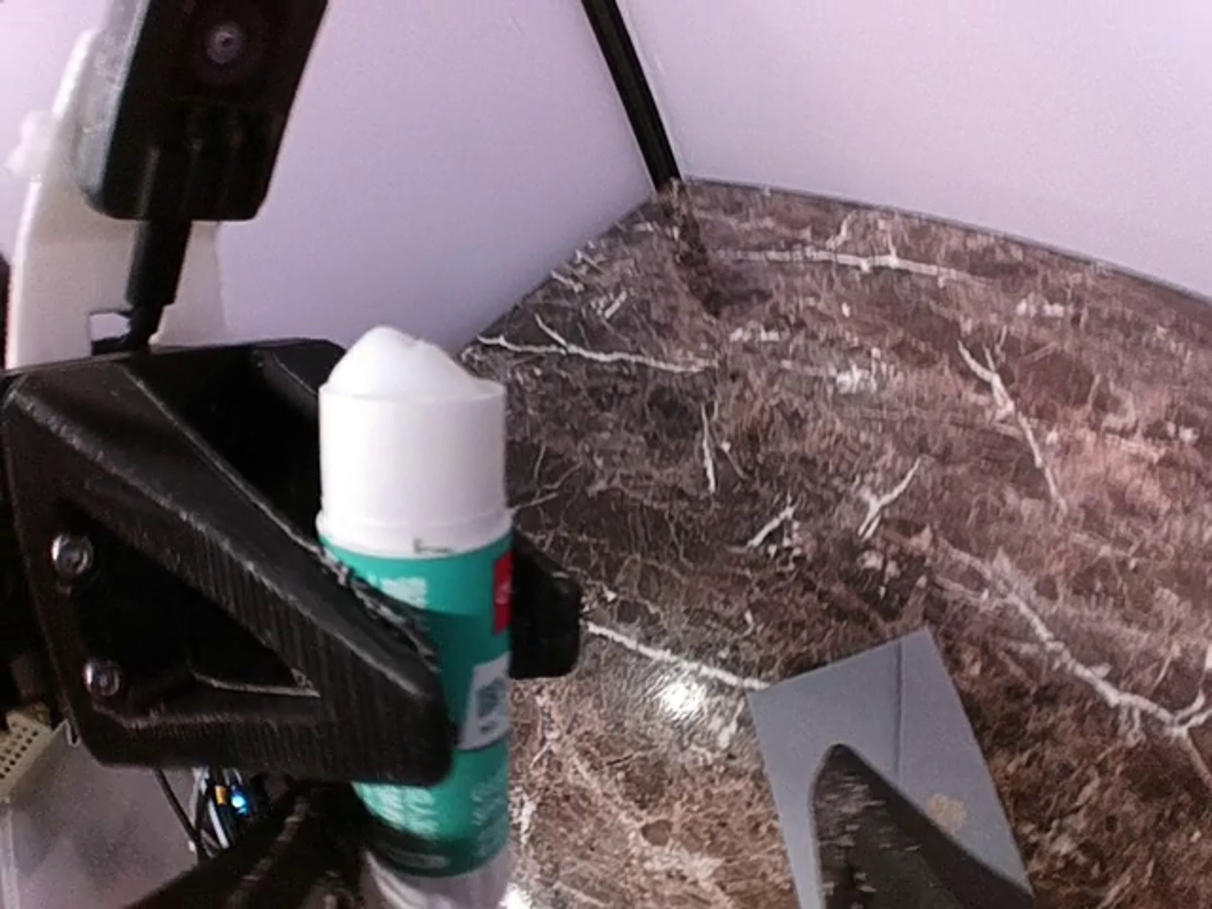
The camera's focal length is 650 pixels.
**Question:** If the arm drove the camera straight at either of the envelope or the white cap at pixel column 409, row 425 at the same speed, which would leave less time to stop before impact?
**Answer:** The white cap.

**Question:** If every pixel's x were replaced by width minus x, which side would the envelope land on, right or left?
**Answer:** Left.

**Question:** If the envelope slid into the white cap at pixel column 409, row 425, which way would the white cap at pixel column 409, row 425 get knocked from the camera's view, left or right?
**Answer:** Left.

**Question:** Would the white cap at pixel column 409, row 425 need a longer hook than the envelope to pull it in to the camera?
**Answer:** No.

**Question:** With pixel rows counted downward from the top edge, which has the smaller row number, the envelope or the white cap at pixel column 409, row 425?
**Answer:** The white cap.

